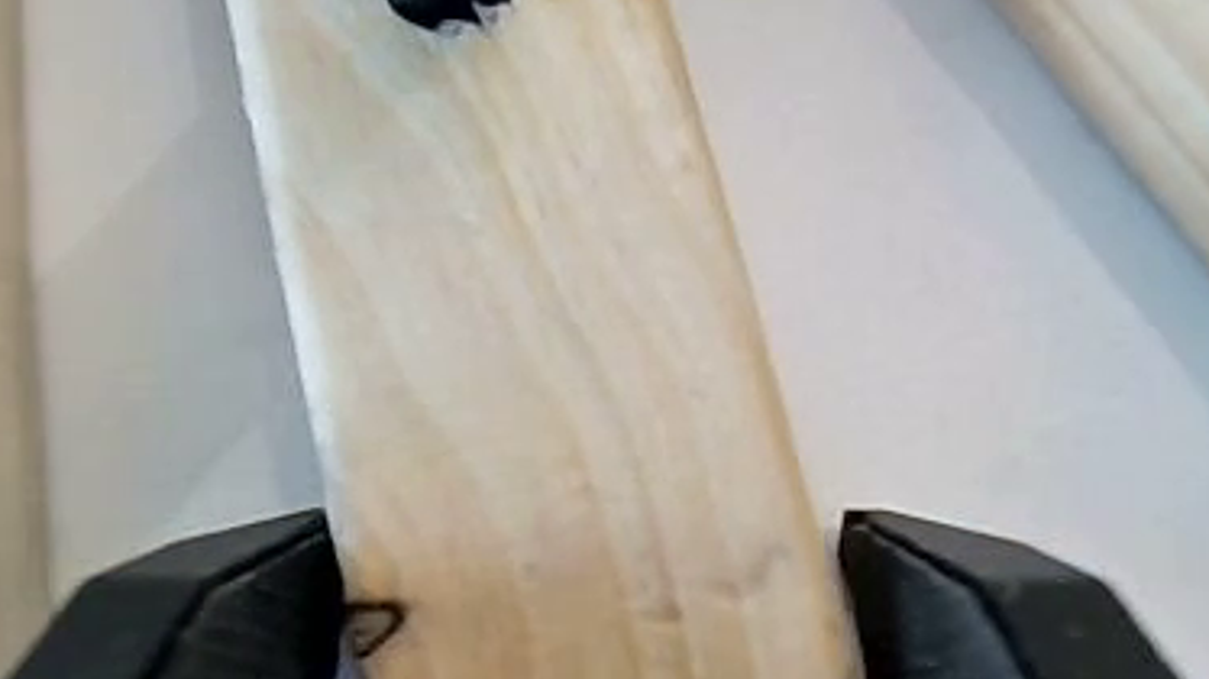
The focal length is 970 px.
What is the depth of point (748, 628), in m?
0.083
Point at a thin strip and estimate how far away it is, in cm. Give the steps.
Position in the image: (505, 273)
Opposite edges: (320, 451), (771, 368)
Size in pixels = √((771 − 320)² + (451 − 368)²) = 459 px
Physical size ≈ 4.2 cm
Distance = focal length × physical size ÷ size in pixels = 970 × 4.2 ÷ 459 = 8.9 cm
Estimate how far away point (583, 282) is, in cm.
9.1
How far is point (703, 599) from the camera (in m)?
0.083
